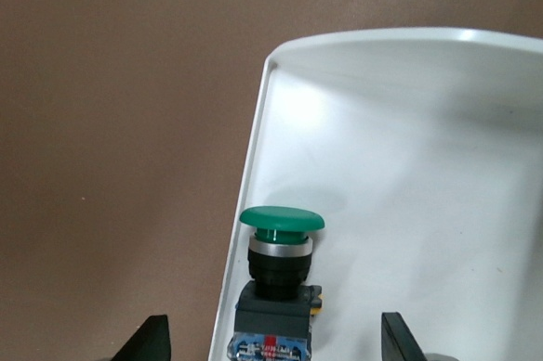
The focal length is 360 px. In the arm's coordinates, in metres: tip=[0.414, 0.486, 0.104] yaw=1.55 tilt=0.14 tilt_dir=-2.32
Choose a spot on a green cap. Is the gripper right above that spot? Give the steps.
Green cap: at (284, 225)
Where the gripper would land: (275, 321)
Gap right in the picture ~ 0.006 m
Gap up in the picture ~ 0.045 m
Picture right, in the arm's axes = (cos(yaw), sin(yaw)) = (cos(1.55), sin(1.55)) = (0.021, 1.000)
Picture up, in the arm's axes = (-sin(yaw), cos(yaw)) = (-1.000, 0.021)
Move = gap right * picture right + gap up * picture up = 0.006 * (0.021, 1.000) + 0.045 * (-1.000, 0.021) = (-0.045, 0.007) m
New position = tip + move = (0.414, 0.486) + (-0.045, 0.007) = (0.369, 0.493) m
Distance to move = sqrt((-0.045)**2 + 0.007**2) = 0.046 m
Lined up (within 0.02 m)? 0.046 >= 0.02, so no
